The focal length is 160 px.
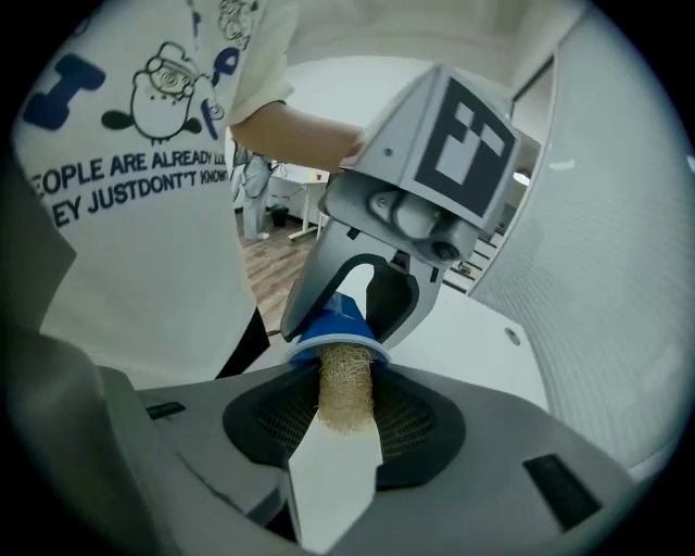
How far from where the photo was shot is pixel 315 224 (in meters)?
2.192

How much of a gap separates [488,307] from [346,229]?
53.9 cm

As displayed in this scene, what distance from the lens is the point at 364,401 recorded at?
0.067m

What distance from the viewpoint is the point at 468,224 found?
92mm

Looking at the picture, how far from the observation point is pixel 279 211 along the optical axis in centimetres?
202.6

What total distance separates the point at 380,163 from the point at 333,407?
12.0 cm

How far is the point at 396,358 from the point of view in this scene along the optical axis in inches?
9.11

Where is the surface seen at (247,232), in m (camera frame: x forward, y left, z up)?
(1.669, 1.146, 0.502)

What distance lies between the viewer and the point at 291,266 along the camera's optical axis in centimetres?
153.9

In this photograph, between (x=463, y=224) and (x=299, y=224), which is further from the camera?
(x=299, y=224)

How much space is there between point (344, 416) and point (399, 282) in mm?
112

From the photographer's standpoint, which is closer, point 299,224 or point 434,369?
point 434,369

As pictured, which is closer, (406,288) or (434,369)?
(406,288)

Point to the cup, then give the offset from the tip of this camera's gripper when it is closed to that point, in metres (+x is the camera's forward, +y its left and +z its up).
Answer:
(332, 325), offset (-0.009, 0.002, 0.023)

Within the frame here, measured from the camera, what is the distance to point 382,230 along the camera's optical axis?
11.0 cm

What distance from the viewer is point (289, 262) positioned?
5.174 ft

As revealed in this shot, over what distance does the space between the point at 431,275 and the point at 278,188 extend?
2510mm

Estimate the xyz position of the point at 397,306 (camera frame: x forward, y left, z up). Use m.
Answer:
(0.141, -0.045, -0.027)
